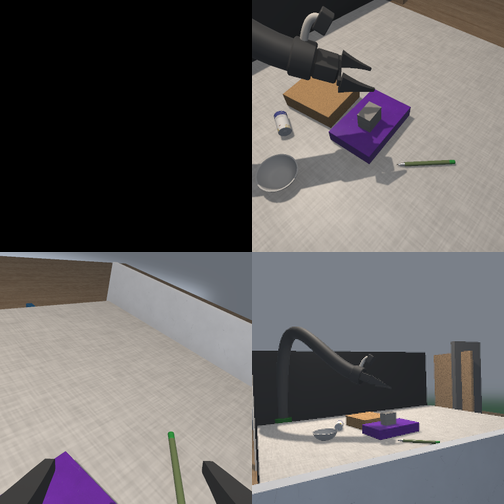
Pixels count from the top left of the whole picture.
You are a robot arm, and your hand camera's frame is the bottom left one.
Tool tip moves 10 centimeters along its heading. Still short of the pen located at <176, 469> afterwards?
yes

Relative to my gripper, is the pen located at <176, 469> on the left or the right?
right

